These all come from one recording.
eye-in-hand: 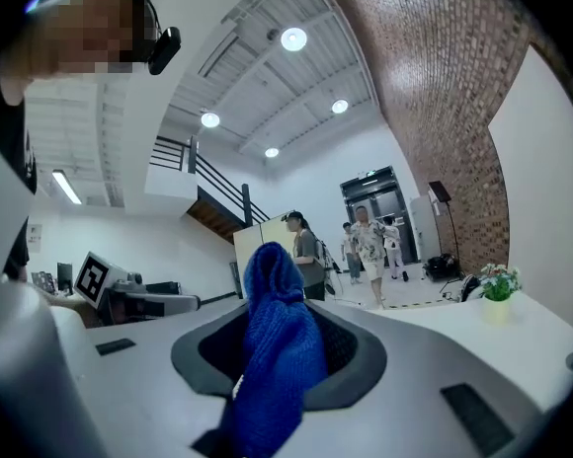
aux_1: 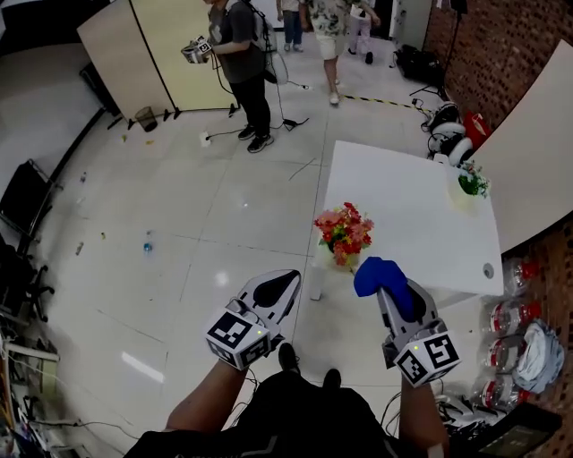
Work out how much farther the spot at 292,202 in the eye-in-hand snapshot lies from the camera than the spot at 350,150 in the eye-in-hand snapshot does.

about 140 centimetres

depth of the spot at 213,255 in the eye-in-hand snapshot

about 428 centimetres

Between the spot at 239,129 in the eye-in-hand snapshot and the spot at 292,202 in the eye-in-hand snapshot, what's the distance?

about 379 centimetres

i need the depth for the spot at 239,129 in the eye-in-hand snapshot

about 521 centimetres

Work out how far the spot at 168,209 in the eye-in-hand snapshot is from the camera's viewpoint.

about 294 centimetres

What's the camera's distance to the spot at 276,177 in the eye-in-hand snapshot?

about 709 centimetres

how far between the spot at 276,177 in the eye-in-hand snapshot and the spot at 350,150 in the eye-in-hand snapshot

about 360 centimetres

